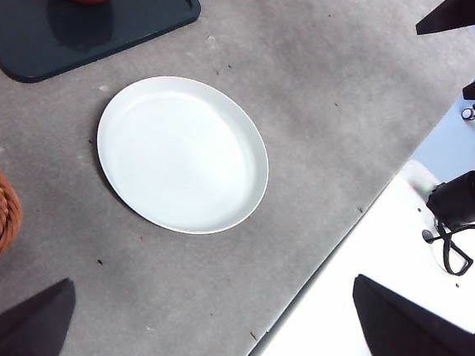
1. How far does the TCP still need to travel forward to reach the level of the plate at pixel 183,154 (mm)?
296 mm
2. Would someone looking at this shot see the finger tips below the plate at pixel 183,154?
Yes
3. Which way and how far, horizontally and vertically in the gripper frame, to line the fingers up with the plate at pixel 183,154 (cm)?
Left by 4 cm, down by 3 cm
